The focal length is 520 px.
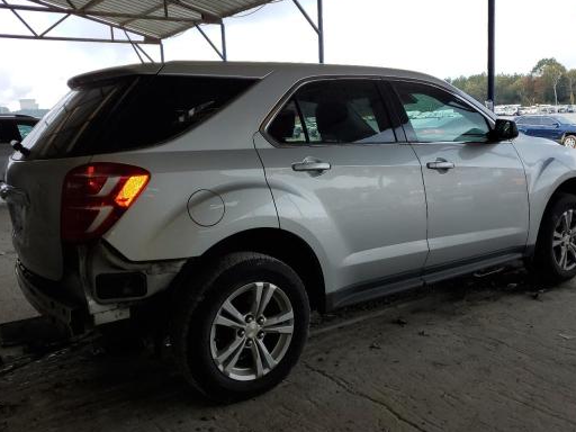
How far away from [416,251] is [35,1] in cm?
2017

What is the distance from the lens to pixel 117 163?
230cm

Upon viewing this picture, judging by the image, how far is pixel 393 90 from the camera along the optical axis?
10.9ft

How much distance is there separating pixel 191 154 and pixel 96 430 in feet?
4.46

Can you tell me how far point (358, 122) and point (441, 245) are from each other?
97 centimetres

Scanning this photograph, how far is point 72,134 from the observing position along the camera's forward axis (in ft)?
8.23

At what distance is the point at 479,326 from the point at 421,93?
1629mm

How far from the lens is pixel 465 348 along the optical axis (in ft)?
10.5

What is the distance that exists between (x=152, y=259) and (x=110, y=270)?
0.18 m

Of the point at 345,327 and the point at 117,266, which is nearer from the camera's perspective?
the point at 117,266

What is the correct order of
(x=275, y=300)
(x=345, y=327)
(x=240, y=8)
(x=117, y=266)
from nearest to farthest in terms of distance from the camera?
1. (x=117, y=266)
2. (x=275, y=300)
3. (x=345, y=327)
4. (x=240, y=8)

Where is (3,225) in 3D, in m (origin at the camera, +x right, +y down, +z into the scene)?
(-4.24, 0.14, 7.90)

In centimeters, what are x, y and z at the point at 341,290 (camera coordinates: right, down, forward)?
(30, 42, 297)

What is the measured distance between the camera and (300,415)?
2.54 meters

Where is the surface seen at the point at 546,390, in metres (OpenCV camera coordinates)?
(1.32, 0.90, 2.67)

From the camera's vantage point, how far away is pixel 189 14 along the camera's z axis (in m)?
18.1

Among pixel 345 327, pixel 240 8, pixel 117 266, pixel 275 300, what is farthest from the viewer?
pixel 240 8

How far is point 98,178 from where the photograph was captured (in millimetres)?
2279

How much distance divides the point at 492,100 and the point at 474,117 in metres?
6.94

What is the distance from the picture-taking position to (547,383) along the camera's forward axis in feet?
9.01

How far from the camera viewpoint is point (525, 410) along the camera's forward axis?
8.20 ft
